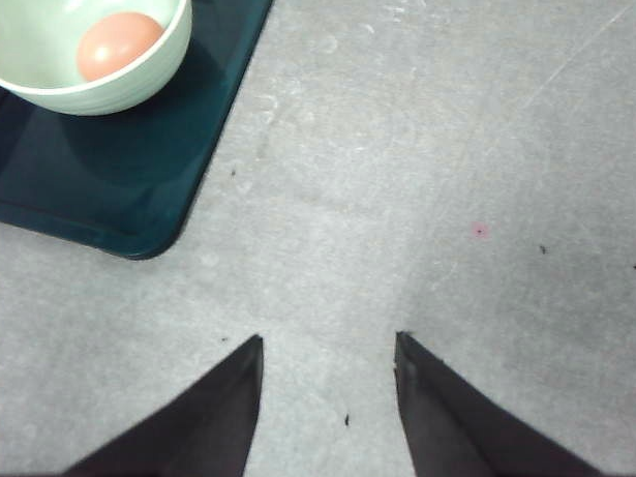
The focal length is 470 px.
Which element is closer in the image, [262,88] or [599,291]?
[599,291]

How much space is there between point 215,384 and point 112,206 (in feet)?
0.768

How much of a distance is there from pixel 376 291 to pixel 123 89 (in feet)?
0.607

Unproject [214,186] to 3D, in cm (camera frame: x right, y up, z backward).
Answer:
(-6.6, 3.3, -30.2)

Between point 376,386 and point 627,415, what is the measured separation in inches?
5.16

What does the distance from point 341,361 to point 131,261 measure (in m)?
0.141

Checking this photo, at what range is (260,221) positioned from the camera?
0.959ft

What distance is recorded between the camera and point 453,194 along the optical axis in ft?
0.952

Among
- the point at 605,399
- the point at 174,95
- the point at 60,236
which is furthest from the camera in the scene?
the point at 174,95

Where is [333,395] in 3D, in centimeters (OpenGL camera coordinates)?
(0.9, -8.6, -25.6)

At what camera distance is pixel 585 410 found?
24.5 centimetres

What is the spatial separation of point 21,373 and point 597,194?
13.98 inches

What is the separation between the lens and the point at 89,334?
0.275m

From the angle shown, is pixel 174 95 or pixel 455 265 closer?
pixel 455 265

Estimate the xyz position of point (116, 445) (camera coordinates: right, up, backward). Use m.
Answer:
(-0.032, -0.033, -0.075)

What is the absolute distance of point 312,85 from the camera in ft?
1.060

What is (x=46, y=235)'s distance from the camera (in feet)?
0.974

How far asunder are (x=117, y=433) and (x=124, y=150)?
0.173 meters

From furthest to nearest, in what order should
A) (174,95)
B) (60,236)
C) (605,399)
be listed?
(174,95), (60,236), (605,399)

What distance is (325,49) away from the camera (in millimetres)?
332

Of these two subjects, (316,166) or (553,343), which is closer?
(553,343)

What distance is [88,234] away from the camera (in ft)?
0.944

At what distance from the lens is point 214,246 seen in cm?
28.8
